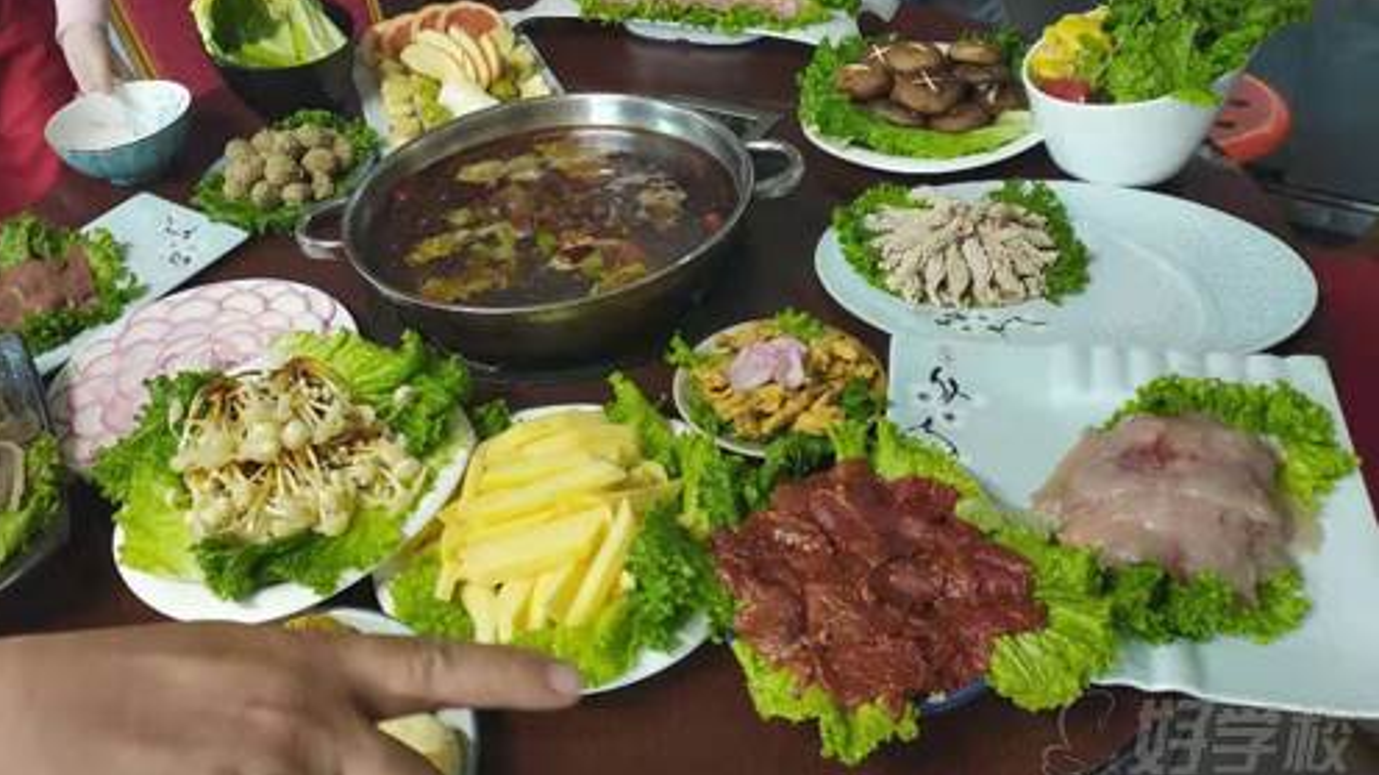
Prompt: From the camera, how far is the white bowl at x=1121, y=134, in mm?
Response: 1330 mm

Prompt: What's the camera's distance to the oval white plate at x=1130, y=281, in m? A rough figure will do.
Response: 1.26 m

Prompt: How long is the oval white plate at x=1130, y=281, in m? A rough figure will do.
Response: 0.37 m

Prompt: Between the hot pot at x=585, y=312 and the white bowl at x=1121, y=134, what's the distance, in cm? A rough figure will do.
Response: 49 cm

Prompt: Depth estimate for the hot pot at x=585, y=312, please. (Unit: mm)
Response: 1181 mm

